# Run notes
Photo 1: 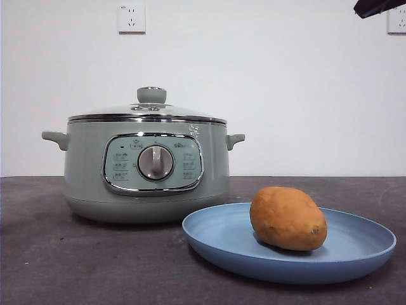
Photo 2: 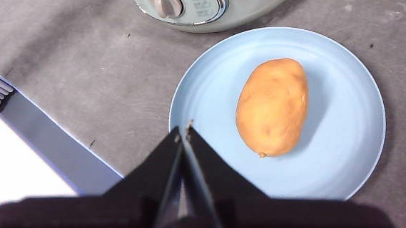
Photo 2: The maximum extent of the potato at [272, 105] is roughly 90mm.
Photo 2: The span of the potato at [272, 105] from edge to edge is 62mm.
